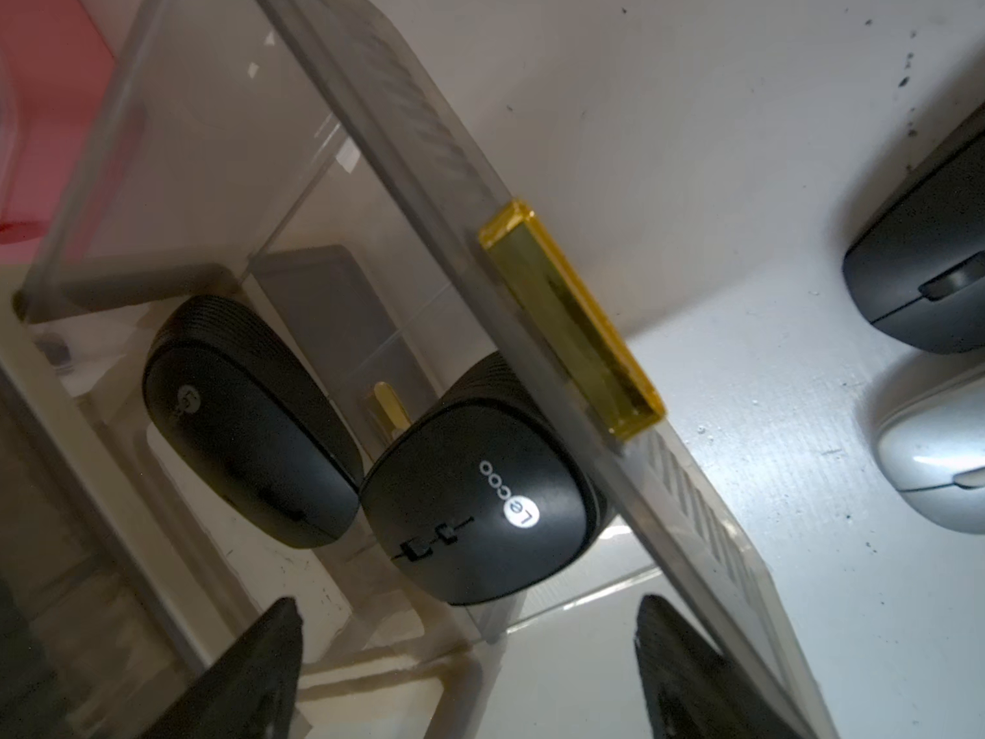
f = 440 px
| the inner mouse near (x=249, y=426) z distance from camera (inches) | 6 |
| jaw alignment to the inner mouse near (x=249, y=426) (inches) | 3 to the left / 0 up |
